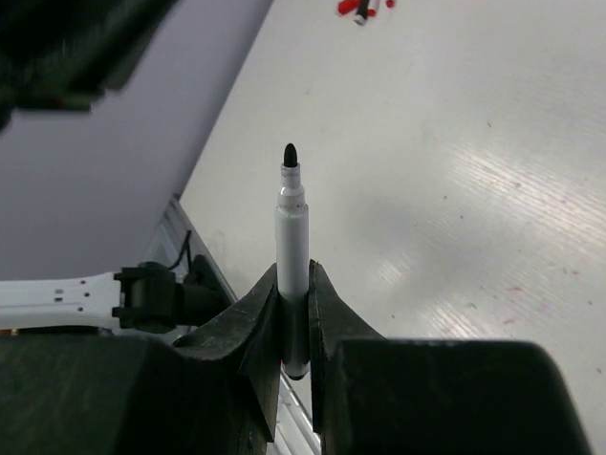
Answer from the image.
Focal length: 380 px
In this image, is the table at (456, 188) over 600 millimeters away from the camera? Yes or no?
no
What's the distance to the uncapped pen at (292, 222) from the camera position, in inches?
3.9 inches
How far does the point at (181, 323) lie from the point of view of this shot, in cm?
53.7 centimeters
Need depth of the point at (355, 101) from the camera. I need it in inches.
18.4 inches
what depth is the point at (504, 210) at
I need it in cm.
31.5 centimeters
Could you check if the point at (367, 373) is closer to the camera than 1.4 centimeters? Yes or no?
no
